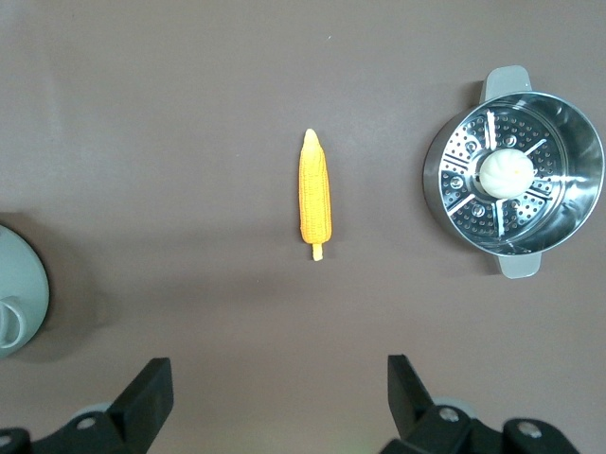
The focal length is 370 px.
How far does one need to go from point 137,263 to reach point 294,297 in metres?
0.275

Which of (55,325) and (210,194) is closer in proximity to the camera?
(210,194)

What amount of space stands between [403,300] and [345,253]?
13.1cm

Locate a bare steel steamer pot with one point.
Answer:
(445, 181)

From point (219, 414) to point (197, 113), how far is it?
53.3 cm

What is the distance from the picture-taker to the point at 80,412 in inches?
26.55

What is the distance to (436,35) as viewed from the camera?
564mm

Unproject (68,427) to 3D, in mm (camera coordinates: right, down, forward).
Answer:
(-66, 56, 101)

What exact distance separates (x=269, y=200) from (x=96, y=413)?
513mm

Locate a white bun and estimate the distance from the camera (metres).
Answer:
[502, 172], 0.554 metres

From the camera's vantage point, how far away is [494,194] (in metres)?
0.575

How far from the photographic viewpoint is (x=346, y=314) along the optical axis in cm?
63.4

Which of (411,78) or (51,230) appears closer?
(411,78)

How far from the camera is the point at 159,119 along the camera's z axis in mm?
592

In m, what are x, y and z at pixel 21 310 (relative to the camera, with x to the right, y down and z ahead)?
(-0.419, 0.122, 0.536)

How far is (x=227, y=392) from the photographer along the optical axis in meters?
0.661

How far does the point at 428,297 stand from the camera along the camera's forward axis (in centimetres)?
62.6

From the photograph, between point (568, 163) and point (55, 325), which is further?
point (55, 325)

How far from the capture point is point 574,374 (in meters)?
0.641
